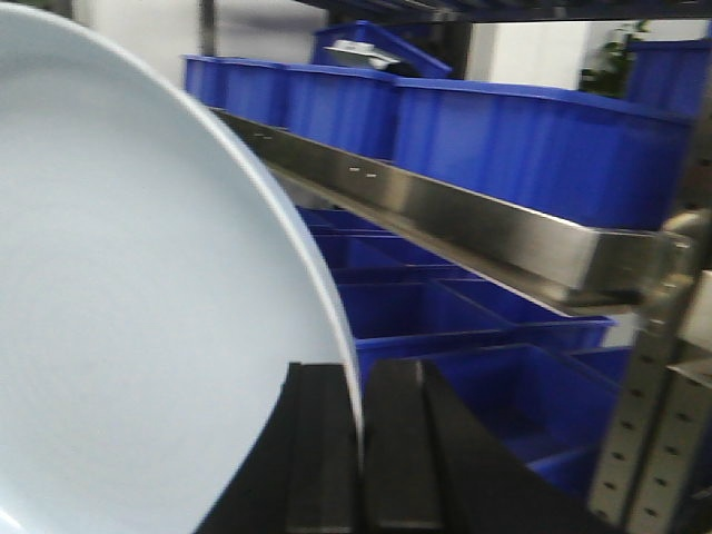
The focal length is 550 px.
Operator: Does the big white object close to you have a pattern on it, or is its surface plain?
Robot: Plain and smooth
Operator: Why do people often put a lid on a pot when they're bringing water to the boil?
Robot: The lid keeps heat in, so the water boils sooner.
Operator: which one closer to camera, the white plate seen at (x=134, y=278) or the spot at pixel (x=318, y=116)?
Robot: The white plate seen at (x=134, y=278)
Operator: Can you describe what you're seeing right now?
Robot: A large, smooth white round object fills the left side of my view, with metal shelving and blue bins behind it.
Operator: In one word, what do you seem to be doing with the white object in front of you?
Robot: Holding
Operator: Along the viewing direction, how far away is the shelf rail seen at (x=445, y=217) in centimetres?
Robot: 76.8 cm
